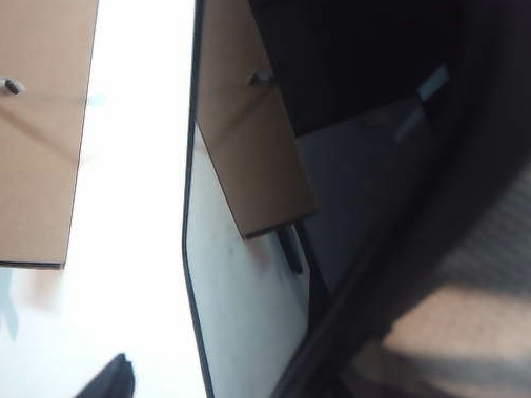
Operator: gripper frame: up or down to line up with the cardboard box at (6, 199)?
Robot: Down.
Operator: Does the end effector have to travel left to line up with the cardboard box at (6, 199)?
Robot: Yes.
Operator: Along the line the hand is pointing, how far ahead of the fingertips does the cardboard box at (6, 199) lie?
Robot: 182 millimeters.
